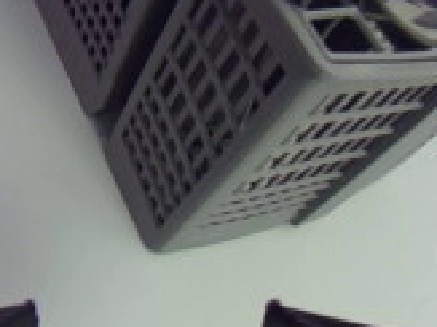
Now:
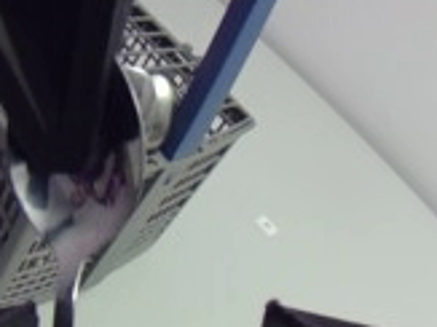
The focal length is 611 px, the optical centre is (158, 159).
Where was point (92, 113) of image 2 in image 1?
moved
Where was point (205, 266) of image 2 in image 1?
out of view
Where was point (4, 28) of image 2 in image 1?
moved
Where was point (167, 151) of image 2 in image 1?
out of view
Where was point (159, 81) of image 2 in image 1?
out of view
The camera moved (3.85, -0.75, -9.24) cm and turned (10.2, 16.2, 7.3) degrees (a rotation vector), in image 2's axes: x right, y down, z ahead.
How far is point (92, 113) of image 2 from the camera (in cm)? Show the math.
Match in image 1: it moved, so can't triangulate
Depth ~ 10.7 cm
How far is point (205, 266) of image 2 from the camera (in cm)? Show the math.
Match in image 1: out of view, so can't triangulate
Depth ~ 41.4 cm
